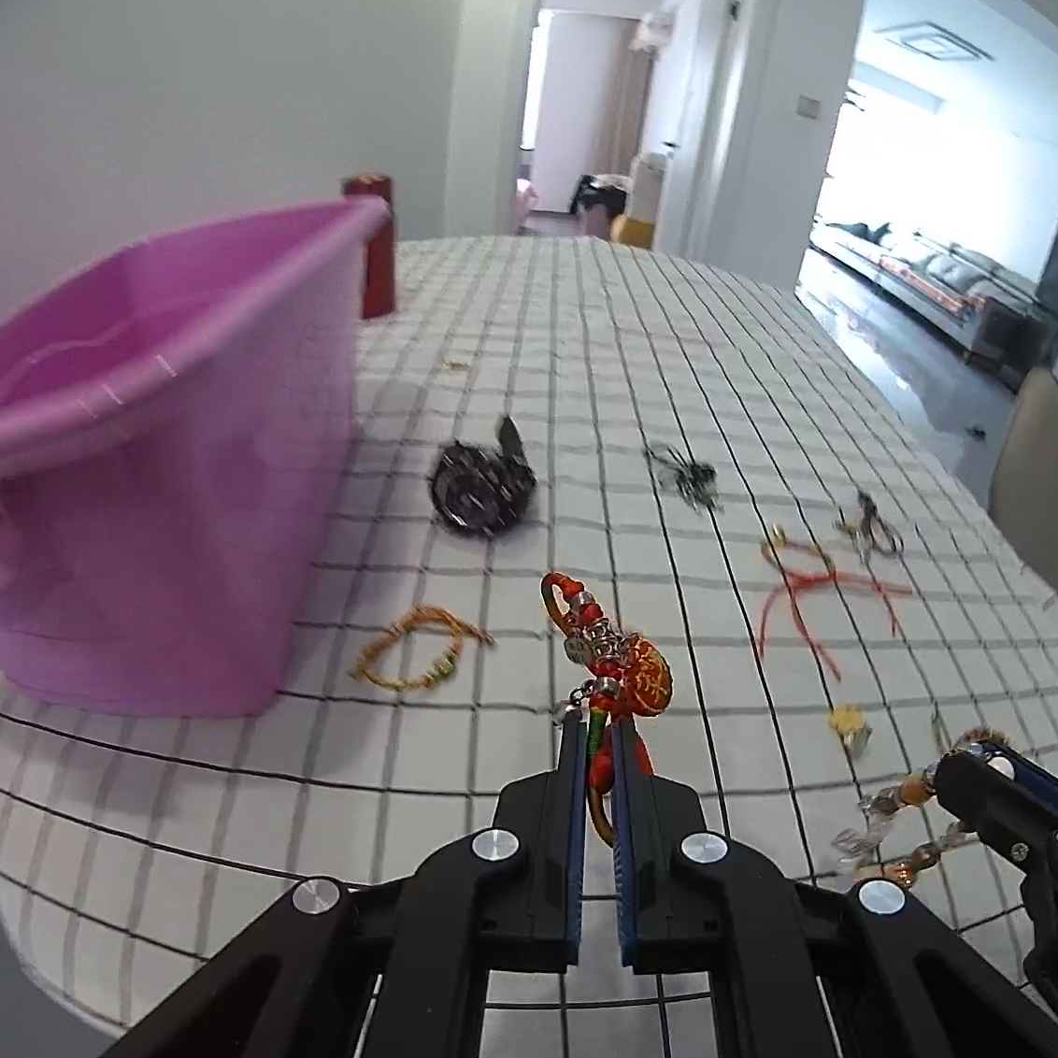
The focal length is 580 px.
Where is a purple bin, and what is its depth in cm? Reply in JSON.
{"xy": [132, 490], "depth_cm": 13.1}
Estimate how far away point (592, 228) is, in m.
3.893
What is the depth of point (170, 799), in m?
0.204
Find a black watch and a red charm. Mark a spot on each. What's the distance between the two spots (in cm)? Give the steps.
Black watch: pixel (482, 494), depth ≈ 33.8 cm
Red charm: pixel (634, 674), depth ≈ 13.9 cm
Offset in the image plane ≈ 11.1 cm
Depth offset = 33.8 − 13.9 = 19.9 cm
Distance = √(offset in the image plane² + depth offset²) = √(11.1² + 19.9²) = 22.8 cm
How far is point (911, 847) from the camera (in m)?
0.241
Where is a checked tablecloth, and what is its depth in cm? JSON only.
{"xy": [434, 788], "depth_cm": 23.8}
